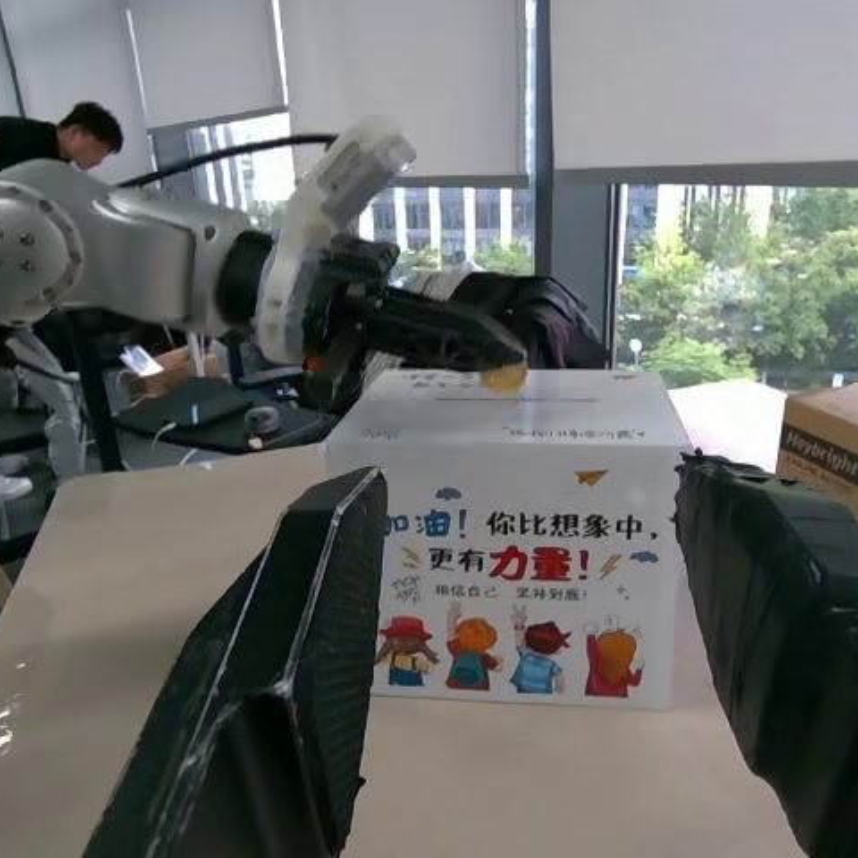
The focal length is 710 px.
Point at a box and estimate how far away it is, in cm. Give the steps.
Position in the image: (531, 576)
Endpoints: (495, 699), (508, 393)
Apparent size = sqrt((508 - 495)**2 + (699 - 393)**2) = 306 px
True size ~ 15.0 cm
Distance = focal length * true size / apparent size = 710 * 15.0 / 306 = 34.8 cm
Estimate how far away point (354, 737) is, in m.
0.076
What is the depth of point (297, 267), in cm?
30.9
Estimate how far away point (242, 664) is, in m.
0.062
